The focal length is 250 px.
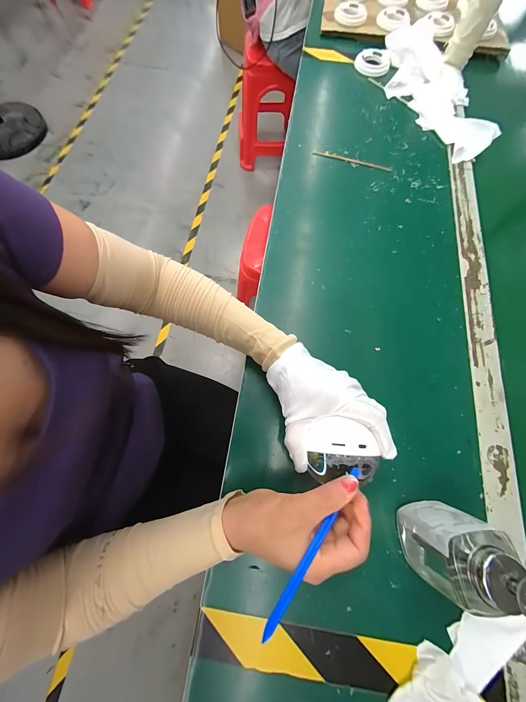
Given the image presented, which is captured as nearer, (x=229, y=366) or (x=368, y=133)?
(x=368, y=133)

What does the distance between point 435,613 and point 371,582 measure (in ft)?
0.220

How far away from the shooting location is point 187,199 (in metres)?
1.462

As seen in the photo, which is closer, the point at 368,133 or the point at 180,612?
the point at 368,133

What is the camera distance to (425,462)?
0.302 meters

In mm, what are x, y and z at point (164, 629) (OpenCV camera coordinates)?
(-335, 947, 861)

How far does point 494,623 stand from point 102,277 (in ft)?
1.736

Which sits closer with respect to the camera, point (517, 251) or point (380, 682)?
point (380, 682)

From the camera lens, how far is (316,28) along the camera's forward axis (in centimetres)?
62.8

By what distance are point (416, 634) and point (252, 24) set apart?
6.260ft

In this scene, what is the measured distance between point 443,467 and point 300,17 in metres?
1.607

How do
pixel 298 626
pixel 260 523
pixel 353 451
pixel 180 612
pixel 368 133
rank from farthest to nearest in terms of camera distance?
pixel 180 612, pixel 368 133, pixel 298 626, pixel 353 451, pixel 260 523

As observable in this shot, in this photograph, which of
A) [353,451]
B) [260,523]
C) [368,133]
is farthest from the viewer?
[368,133]

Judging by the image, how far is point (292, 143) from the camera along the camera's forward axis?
1.582ft

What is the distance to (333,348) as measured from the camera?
0.348 m

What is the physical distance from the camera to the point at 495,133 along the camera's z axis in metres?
0.466

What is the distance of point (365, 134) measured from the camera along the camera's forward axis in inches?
19.49

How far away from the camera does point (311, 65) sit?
58.0cm

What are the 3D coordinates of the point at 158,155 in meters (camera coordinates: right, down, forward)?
(-0.633, -1.183, 1.531)

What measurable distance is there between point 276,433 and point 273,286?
8.05 inches

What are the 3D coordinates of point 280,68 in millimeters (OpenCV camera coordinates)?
(81, -1289, 1156)

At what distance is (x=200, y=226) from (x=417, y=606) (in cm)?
154.4

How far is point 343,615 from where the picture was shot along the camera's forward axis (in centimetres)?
25.3
